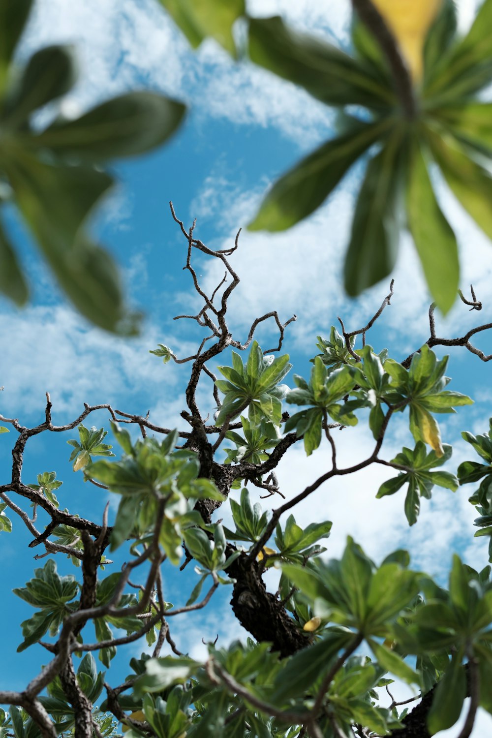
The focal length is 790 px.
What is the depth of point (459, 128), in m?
0.680
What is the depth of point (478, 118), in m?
0.677
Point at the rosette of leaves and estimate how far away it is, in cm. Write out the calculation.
Location: (153, 486)
Edges: (112, 423), (181, 553)
Apparent size = √((181 − 112)² + (553 − 423)²) = 147 px
Physical size ≈ 21.7 cm
Distance = focal length × physical size ÷ apparent size = 790 × 21.7 ÷ 147 = 116.6 cm
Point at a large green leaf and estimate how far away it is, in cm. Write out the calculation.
Location: (66, 236)
Edges: (17, 149), (116, 332)
Apparent size = √((116 − 17)² + (332 − 149)²) = 208 px
Physical size ≈ 15.5 cm
Distance = focal length × physical size ÷ apparent size = 790 × 15.5 ÷ 208 = 58.9 cm
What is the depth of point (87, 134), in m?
0.605
